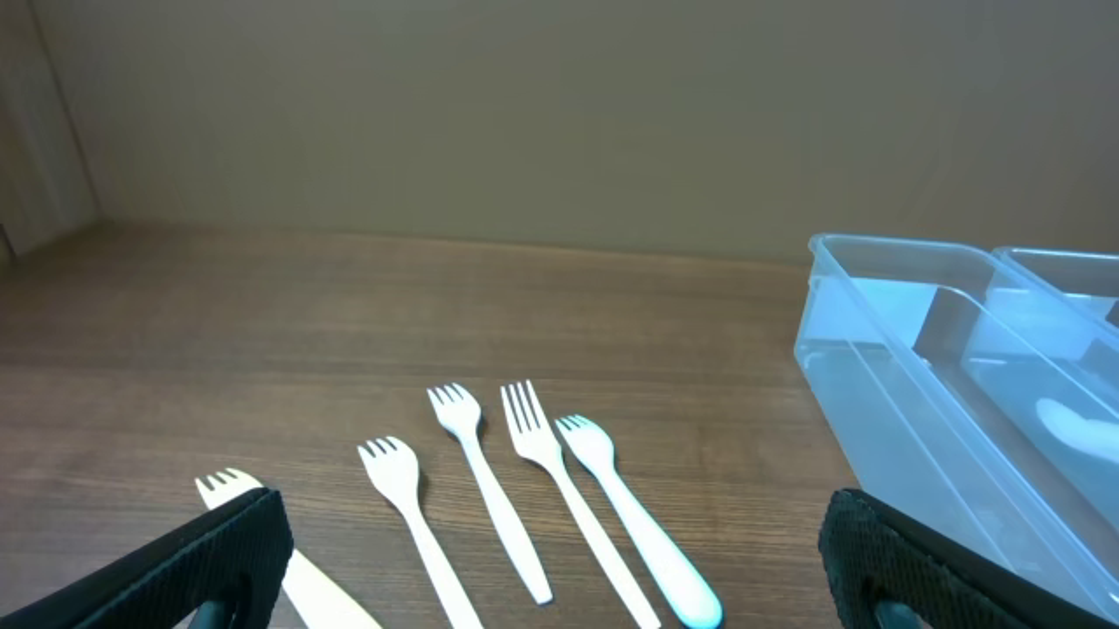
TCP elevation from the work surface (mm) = 172
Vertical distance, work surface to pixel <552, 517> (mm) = 0
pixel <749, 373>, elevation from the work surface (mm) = 0
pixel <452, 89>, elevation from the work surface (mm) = 156
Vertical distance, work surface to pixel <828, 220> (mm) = 50
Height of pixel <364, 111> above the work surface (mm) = 130
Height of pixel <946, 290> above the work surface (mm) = 63
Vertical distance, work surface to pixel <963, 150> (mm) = 132
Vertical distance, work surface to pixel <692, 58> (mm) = 197
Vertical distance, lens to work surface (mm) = 249
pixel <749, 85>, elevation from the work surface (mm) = 177
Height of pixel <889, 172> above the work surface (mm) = 105
